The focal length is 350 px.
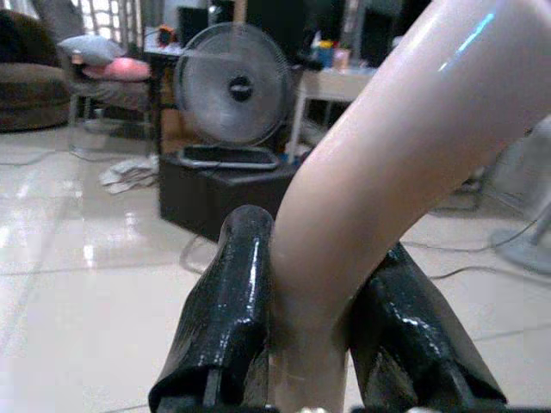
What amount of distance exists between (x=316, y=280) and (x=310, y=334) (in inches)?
0.54

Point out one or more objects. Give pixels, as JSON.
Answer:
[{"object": "beige dustpan handle", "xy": [405, 163]}]

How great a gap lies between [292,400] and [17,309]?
3.747 ft

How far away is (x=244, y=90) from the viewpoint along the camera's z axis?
1.155 m

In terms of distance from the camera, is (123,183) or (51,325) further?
(123,183)

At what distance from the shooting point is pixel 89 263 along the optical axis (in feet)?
3.653

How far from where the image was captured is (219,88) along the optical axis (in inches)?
44.75

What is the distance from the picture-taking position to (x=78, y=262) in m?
1.110

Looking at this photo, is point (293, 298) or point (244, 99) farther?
point (244, 99)

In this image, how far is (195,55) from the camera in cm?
107.9

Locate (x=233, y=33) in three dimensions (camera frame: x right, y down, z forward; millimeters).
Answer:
(-137, -546, 1106)

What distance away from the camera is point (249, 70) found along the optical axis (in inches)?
45.79

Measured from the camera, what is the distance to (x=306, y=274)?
0.065 m

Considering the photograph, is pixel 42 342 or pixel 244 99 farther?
pixel 244 99

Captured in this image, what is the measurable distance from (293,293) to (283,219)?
0.57 inches

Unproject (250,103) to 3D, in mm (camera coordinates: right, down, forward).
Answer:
(-91, -343, 1189)

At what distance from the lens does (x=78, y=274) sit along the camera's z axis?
1.072 metres

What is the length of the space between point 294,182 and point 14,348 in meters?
1.085
